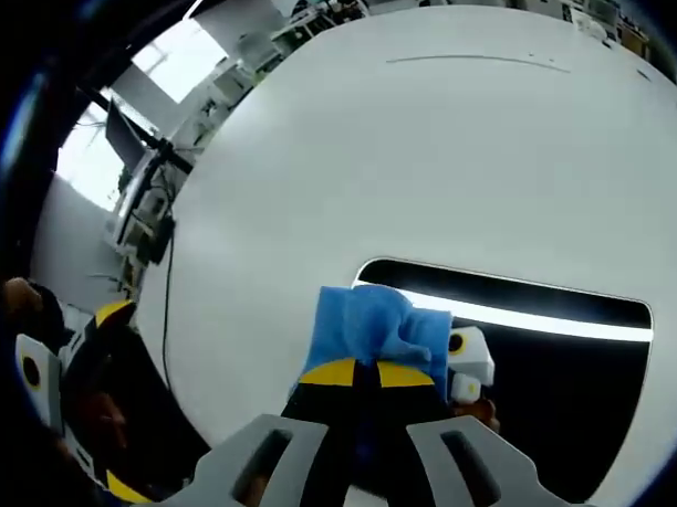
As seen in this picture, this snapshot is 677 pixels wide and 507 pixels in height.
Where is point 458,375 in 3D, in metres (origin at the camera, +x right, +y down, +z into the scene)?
(0.061, 0.064, 0.097)

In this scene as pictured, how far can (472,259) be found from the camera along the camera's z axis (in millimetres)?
127

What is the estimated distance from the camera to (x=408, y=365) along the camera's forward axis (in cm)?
9.3

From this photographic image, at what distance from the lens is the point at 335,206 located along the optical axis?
0.19 meters

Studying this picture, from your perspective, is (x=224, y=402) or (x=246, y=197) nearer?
(x=224, y=402)

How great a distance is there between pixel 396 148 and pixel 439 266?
0.12m

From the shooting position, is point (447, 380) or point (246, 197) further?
point (246, 197)

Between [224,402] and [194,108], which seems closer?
[224,402]

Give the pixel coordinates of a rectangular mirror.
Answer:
(563, 350)

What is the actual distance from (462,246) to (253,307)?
0.18 m

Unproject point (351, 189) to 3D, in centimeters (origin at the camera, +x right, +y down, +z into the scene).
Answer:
(1.0, -5.5, 19.3)

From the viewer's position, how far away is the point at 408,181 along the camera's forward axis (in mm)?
170

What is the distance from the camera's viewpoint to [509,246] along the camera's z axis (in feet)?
0.39

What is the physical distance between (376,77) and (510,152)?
0.746 ft

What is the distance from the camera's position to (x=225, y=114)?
11.242 feet

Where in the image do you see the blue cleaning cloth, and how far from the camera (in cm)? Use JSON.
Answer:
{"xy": [375, 323], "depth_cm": 10.4}

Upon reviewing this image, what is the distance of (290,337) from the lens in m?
0.17

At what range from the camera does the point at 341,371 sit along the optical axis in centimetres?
9.0

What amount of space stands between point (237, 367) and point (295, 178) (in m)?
0.20
